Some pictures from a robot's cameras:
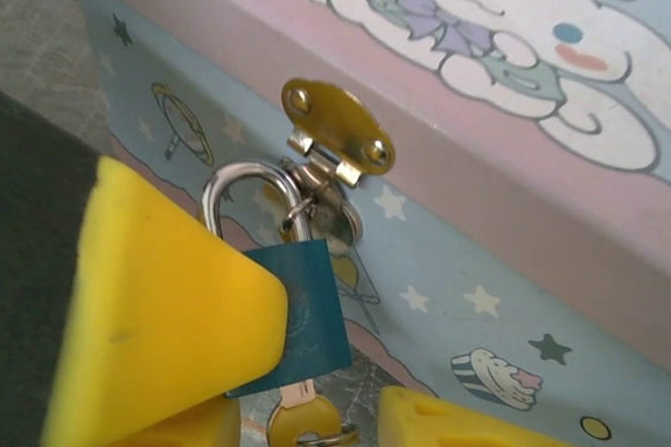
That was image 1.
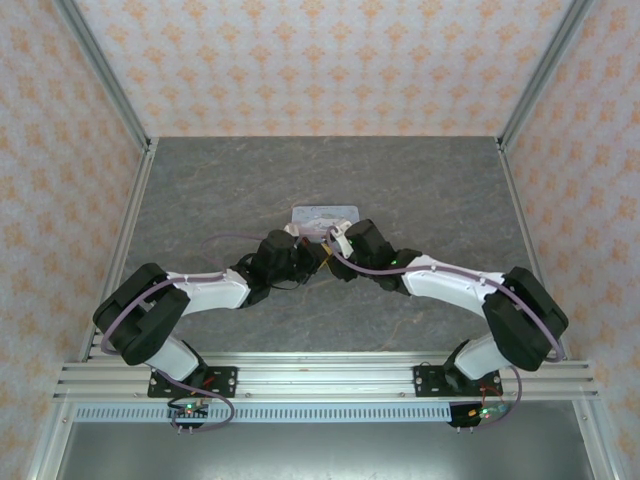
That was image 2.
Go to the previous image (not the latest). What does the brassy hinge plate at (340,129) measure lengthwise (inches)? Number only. 0.9
